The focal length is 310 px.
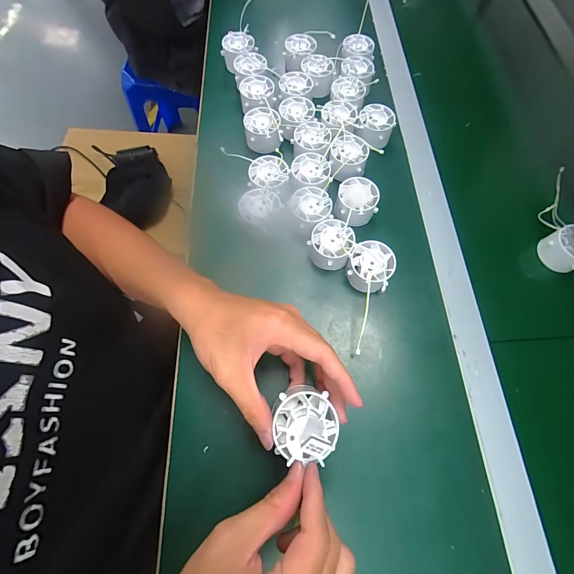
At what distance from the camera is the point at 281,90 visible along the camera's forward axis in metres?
0.417

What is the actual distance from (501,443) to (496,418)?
0.023 metres

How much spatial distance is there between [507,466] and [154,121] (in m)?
1.551

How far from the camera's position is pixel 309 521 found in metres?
0.191

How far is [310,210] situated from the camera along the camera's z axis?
1.178ft

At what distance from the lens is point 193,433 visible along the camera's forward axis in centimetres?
31.3

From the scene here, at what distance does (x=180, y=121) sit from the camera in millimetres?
1318

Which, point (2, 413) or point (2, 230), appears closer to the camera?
point (2, 413)

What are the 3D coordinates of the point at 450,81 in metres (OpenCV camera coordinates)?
(0.626, -0.785, 1.077)

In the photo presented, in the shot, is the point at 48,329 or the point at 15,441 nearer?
the point at 15,441

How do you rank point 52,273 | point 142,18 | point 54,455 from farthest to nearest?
point 142,18, point 52,273, point 54,455

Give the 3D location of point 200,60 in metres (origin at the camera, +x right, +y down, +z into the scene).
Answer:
(-0.222, -0.590, 0.770)

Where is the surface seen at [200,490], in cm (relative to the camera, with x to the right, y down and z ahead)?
(-7.5, 17.8, 29.5)

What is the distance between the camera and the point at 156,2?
657 mm

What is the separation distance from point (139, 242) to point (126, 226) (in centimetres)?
3.3

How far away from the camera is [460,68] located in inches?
43.22

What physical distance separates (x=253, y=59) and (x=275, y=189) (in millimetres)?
235

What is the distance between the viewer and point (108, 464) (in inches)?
10.75

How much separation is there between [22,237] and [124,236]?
0.308ft

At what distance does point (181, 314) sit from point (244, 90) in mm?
339

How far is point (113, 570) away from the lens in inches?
9.97

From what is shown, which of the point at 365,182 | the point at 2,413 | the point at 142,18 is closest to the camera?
the point at 2,413

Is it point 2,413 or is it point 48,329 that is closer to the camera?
point 2,413
